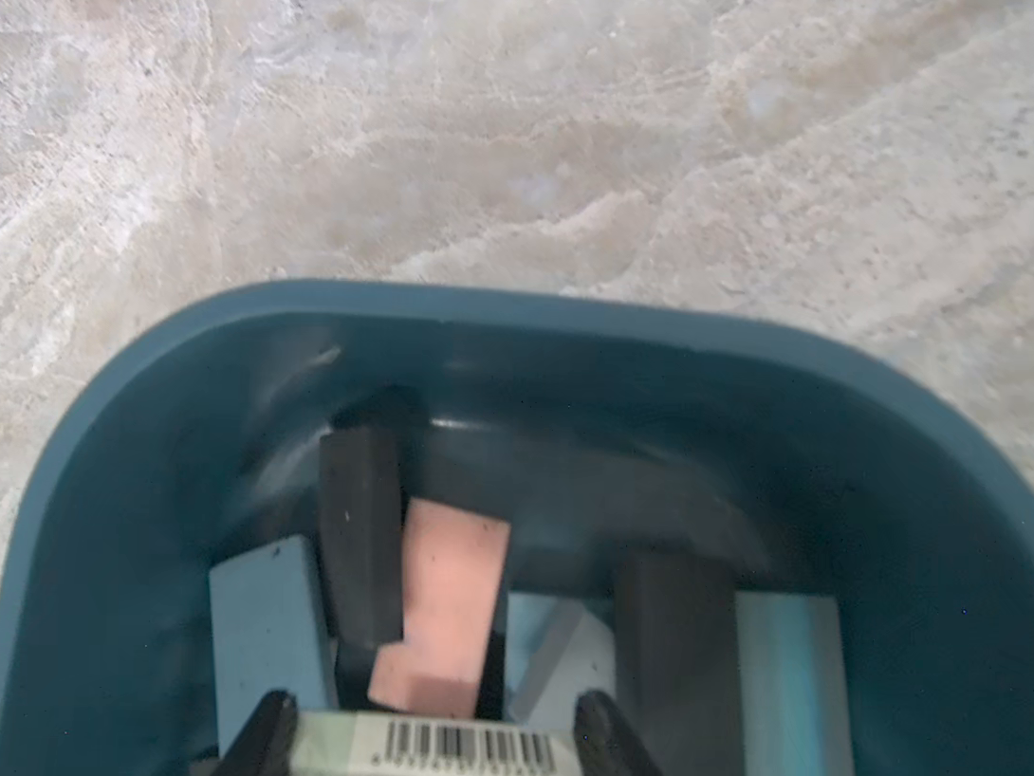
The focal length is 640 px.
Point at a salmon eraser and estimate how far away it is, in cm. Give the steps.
Location: (454, 544)
Edge pixels: (403, 603), (493, 622)
Apparent size = √((493 - 403)² + (622 - 603)²) = 92 px
Real size ≈ 2.1 cm
Depth = focal length · real size / apparent size = 640 · 2.1 / 92 = 14.6 cm
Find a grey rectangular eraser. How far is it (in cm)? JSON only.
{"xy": [360, 456], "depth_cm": 14.7}
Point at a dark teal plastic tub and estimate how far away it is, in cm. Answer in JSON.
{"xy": [618, 425], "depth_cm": 15.0}
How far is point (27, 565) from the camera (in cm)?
10.9
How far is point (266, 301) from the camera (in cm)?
10.8
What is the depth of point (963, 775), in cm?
9.8
